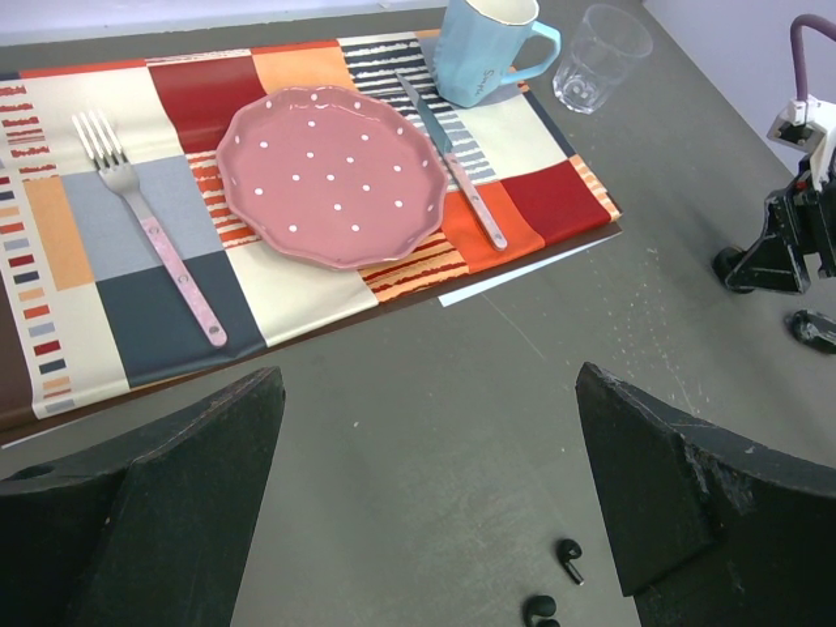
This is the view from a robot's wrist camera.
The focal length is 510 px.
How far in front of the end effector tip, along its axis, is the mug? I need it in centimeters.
41.3

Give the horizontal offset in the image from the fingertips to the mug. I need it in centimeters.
right 4.9

